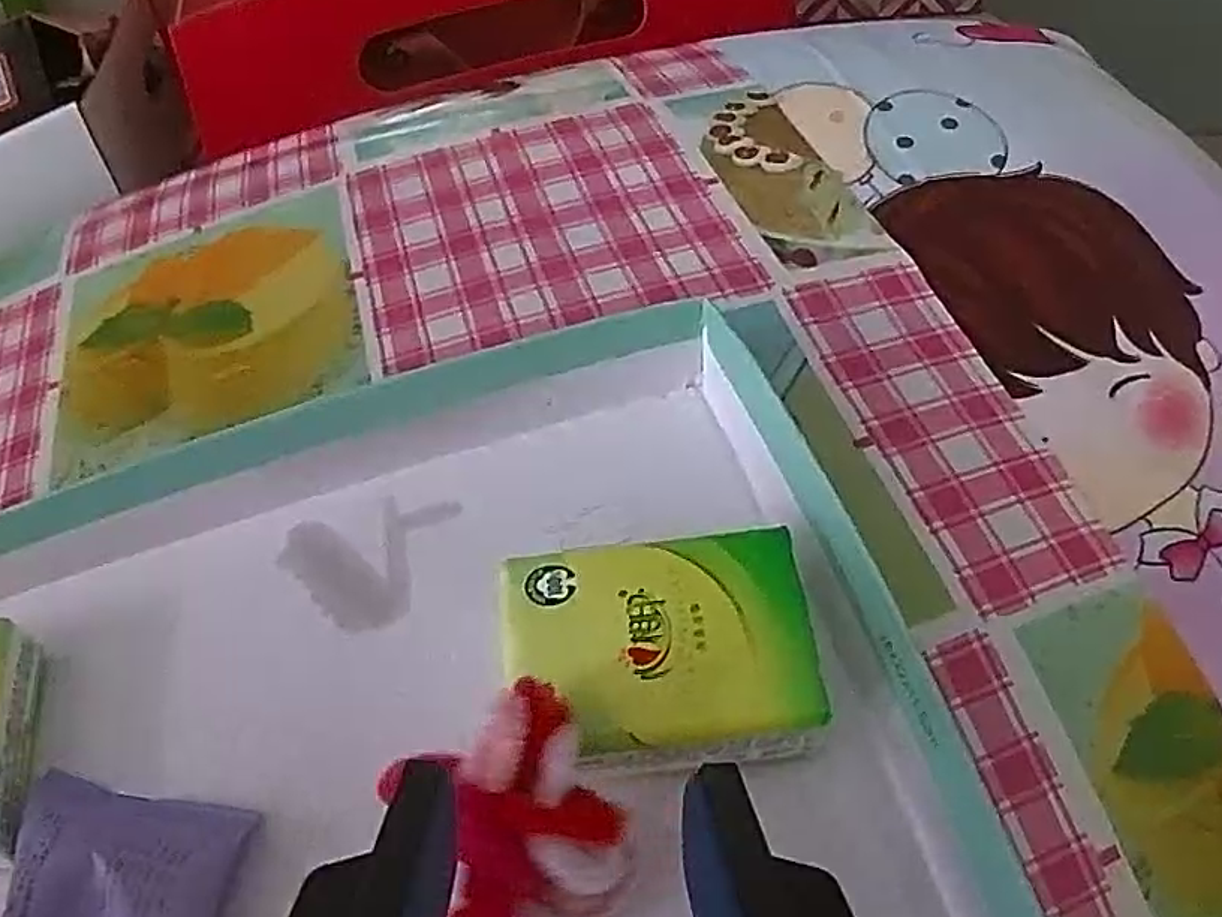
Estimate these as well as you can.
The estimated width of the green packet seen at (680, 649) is 6.3 cm.
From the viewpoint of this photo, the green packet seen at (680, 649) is 18.1 cm away.
